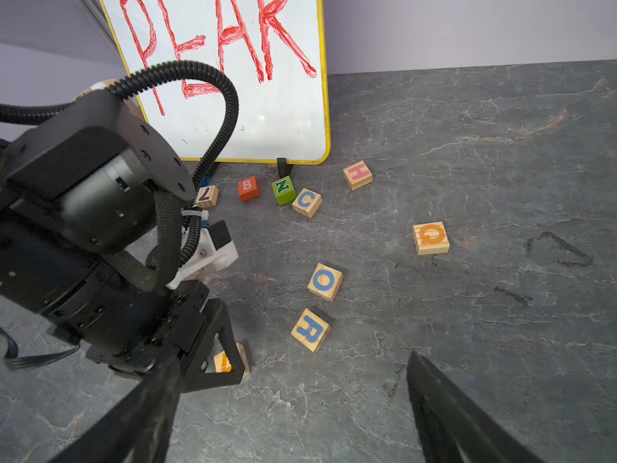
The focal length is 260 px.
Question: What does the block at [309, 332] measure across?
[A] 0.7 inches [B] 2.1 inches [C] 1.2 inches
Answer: [C]

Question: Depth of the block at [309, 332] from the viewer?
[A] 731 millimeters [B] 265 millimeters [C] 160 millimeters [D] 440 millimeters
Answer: [B]

